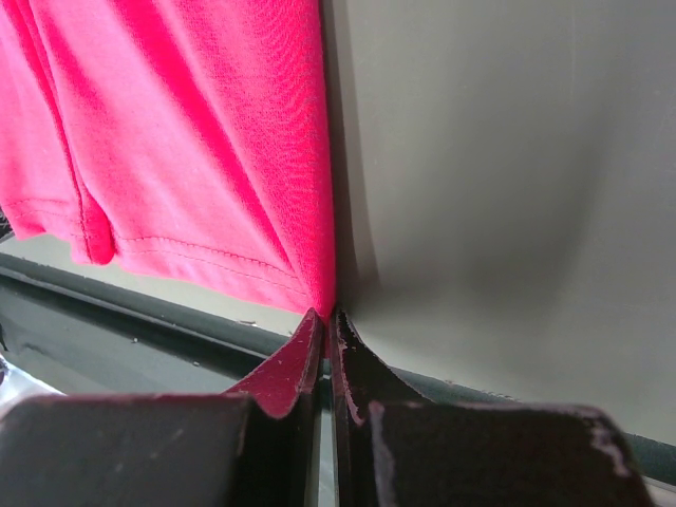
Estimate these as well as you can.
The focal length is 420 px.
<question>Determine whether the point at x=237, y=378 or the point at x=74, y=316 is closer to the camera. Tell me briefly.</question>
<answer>I'd say the point at x=237, y=378.</answer>
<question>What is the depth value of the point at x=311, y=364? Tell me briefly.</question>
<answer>Roughly 9.1 cm.</answer>
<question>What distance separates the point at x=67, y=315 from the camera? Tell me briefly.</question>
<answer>29.2 cm.</answer>
